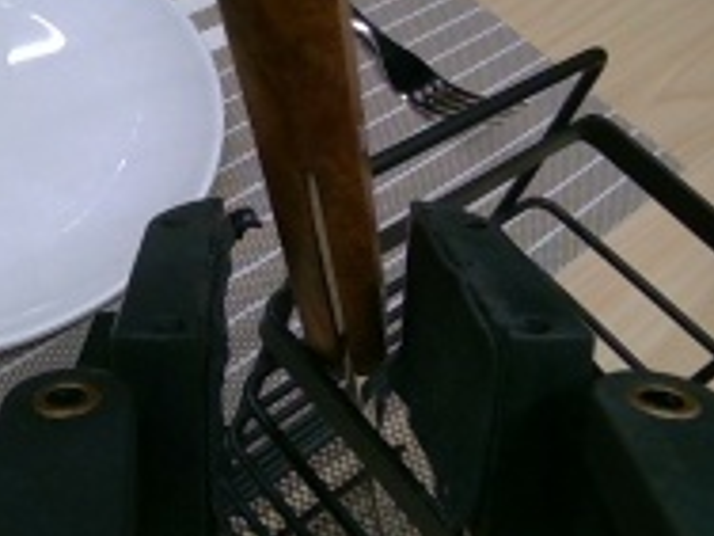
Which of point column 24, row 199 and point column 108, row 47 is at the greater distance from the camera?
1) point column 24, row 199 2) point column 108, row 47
2
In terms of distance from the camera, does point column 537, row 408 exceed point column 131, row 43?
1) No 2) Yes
1
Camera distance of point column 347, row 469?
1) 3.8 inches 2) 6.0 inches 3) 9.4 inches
3
